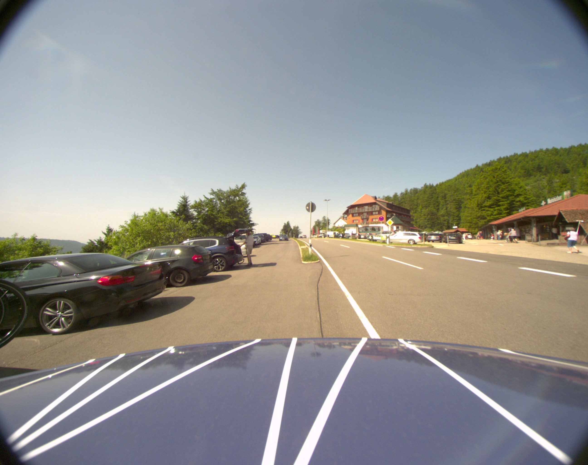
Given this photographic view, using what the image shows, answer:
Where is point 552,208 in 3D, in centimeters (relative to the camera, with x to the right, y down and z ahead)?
(3057, -308, 2447)

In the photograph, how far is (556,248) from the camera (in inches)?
691

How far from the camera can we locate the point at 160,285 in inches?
189

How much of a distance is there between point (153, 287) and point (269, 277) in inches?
166

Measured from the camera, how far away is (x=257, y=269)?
10.3m

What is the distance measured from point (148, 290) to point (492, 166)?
269 ft

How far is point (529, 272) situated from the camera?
23.8 feet

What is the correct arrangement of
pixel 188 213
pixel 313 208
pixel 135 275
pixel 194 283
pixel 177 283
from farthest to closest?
pixel 188 213 → pixel 313 208 → pixel 194 283 → pixel 177 283 → pixel 135 275

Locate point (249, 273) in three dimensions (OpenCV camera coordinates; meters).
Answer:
(-2.08, 1.75, 9.49)

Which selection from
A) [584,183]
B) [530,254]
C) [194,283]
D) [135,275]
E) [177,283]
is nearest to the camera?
[135,275]

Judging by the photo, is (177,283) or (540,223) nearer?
(177,283)

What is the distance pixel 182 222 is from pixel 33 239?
17380mm

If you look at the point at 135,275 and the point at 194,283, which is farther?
the point at 194,283

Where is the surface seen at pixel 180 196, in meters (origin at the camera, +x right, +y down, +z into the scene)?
(-15.68, -5.23, 28.18)

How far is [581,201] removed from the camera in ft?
80.0

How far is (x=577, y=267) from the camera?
846cm

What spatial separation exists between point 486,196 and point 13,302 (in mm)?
81662

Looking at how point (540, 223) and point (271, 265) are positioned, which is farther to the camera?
point (540, 223)

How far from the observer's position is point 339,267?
9.57 m

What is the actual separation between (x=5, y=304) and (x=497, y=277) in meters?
10.6

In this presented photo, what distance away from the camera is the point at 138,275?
426cm

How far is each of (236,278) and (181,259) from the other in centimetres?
220

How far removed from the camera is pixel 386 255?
527 inches
